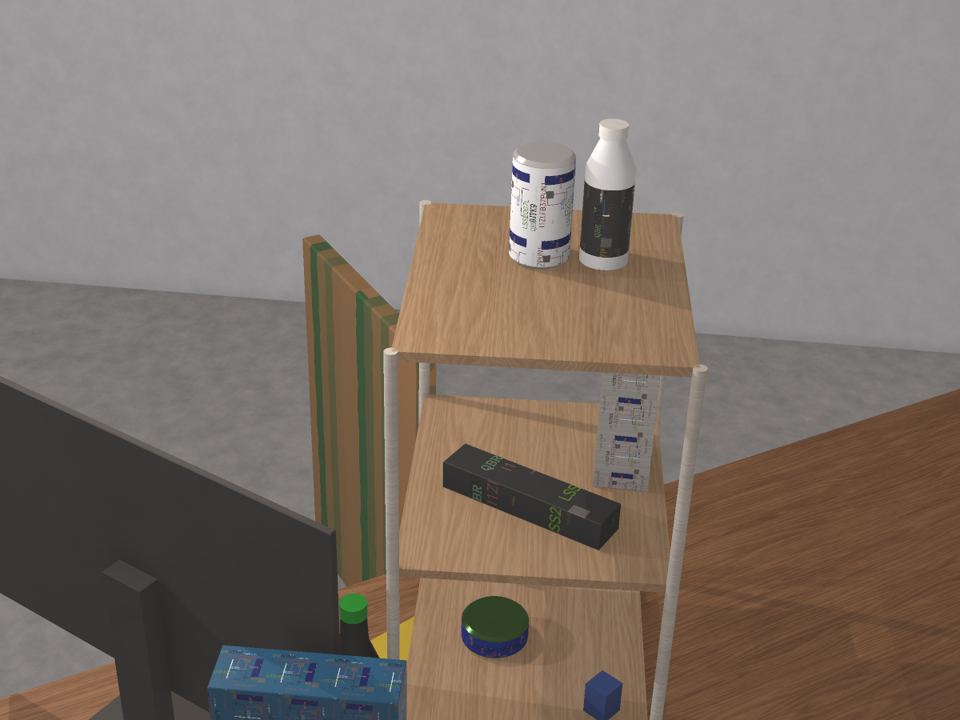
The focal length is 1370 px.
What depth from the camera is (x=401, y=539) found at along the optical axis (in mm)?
1483

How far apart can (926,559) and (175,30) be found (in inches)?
113.60

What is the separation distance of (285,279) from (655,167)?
1241mm

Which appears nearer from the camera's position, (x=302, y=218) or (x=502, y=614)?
(x=502, y=614)

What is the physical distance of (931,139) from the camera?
3931mm

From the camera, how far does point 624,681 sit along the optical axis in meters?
1.680

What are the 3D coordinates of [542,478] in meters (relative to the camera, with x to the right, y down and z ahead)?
(0.070, 0.132, 1.527)

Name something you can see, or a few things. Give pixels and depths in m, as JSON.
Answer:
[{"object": "box", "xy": [626, 430], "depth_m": 1.530}]

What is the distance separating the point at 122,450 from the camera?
1.349m

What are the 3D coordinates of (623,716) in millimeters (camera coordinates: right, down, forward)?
(171, 424, 1629)

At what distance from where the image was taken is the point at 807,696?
66.28 inches

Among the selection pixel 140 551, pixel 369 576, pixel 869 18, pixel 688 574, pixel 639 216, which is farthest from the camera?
pixel 869 18

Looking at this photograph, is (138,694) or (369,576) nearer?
(138,694)

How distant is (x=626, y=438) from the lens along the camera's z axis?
5.036 feet

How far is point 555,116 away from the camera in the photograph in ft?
13.209

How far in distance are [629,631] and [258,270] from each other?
287.2cm

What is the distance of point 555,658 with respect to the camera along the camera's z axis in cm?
171.2

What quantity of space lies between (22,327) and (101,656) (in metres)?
1.564
